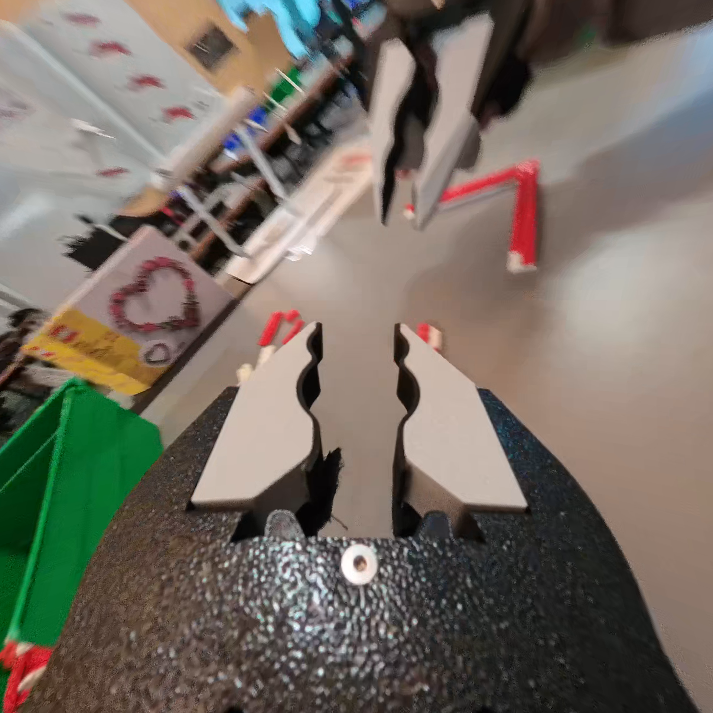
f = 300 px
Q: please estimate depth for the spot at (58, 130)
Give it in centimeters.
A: Roughly 33.7 cm
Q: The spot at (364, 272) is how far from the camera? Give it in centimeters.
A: Roughly 32.5 cm
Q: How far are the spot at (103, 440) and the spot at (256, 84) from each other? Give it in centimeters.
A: Roughly 52.7 cm
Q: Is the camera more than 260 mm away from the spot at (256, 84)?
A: Yes
